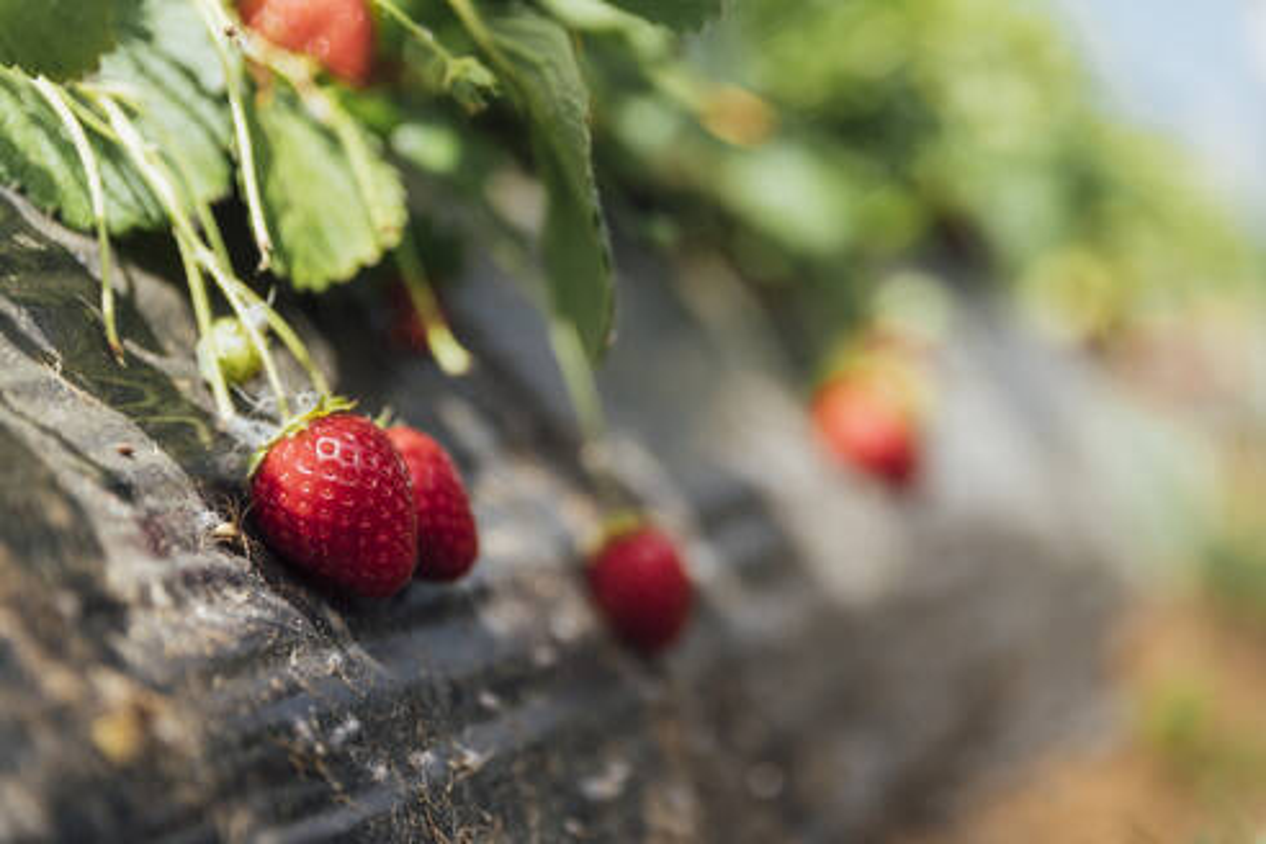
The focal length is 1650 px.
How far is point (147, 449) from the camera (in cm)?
31.4
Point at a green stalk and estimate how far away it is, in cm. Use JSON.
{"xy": [191, 245], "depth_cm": 31.9}
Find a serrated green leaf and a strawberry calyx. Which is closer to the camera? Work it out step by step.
Serrated green leaf: pixel (562, 171), depth ~ 35.5 cm
Strawberry calyx: pixel (299, 425), depth ~ 31.7 cm
Compare the depths: 31.7 < 35.5
Answer: strawberry calyx
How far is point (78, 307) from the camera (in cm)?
32.4
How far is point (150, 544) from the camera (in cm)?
29.9
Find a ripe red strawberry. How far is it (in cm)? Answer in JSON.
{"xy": [338, 505], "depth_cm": 31.1}
